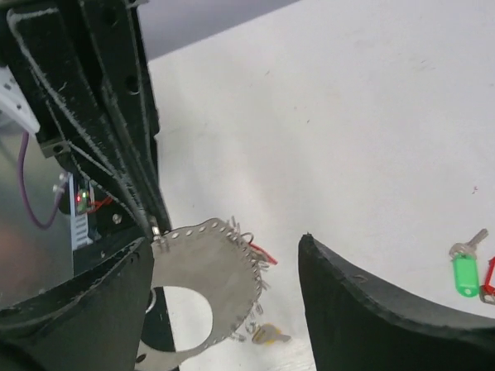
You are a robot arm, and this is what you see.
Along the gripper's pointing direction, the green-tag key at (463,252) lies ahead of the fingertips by 0.129 meters.
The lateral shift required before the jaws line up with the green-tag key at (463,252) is 0.267 meters to the right.
